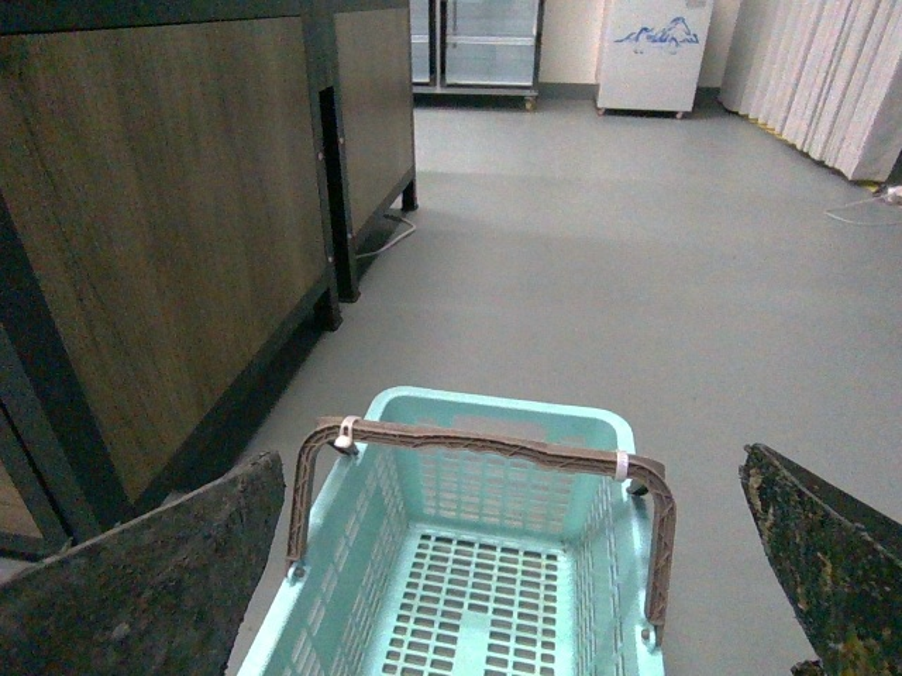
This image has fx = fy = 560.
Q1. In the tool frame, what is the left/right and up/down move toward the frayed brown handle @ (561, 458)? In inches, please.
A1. right by 2.7 in, down by 7.8 in

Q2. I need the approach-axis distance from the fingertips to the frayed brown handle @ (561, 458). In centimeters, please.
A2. 22.5 cm

